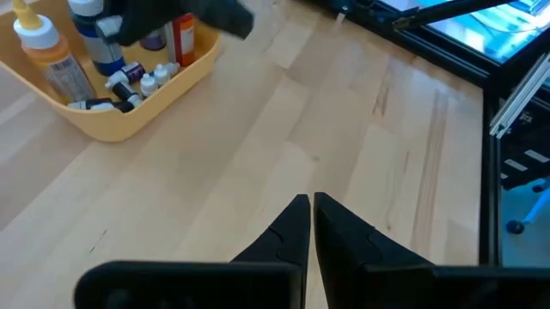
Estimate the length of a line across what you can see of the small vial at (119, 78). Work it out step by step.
True span ≈ 4.8 cm
Opposite edges: (105, 86), (143, 67)
Apparent span = √((143 − 105)² + (86 − 67)²) = 42 px
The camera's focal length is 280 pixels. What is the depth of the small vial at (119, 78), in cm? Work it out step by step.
Depth = focal length × true span / apparent span = 280 × 4.8 / 42 = 32.0 cm
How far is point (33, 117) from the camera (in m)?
0.295
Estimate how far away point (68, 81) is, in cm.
27.5
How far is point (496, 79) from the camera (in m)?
0.496
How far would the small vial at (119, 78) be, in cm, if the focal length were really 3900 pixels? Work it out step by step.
Depth = focal length × true span / apparent span = 3900 × 4.8 / 42 = 445.7 cm
